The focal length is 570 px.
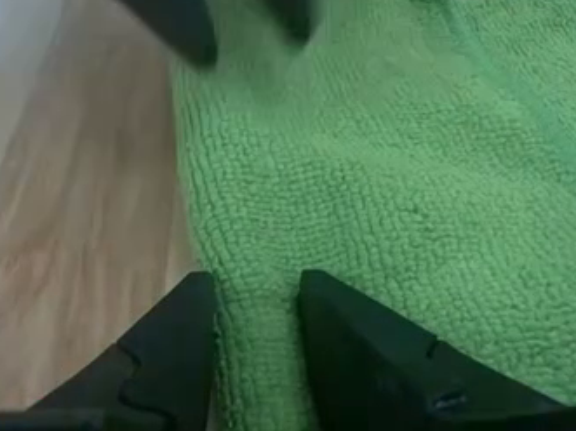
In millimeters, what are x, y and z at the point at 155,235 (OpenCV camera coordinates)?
(-28, 4, 117)

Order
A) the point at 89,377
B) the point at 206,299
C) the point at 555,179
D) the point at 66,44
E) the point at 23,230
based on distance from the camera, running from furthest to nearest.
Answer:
the point at 66,44, the point at 555,179, the point at 23,230, the point at 206,299, the point at 89,377

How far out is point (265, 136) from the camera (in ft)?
0.46

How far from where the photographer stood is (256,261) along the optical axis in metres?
0.12

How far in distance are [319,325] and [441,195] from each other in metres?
0.05

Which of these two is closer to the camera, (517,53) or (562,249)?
(562,249)

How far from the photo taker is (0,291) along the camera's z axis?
10.4 centimetres

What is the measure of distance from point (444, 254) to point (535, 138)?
48 mm

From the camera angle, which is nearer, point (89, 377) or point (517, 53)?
point (89, 377)

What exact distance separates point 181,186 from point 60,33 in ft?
0.25

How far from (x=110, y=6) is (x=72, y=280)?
10.8 centimetres

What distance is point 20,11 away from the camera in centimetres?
17.1

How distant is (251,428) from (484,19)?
147 millimetres

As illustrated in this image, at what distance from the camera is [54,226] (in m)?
0.12

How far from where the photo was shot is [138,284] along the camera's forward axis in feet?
0.36

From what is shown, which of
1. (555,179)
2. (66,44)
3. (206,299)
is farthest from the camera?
(66,44)

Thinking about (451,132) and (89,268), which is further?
(451,132)

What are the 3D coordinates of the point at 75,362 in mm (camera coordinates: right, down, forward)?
(-38, 26, 96)

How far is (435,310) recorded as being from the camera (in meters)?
0.11

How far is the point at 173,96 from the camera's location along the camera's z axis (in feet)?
0.48

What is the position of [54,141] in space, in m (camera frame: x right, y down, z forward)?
(-0.058, -0.018, 0.132)

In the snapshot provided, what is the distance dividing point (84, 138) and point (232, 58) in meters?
0.05

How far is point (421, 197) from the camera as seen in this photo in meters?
0.13
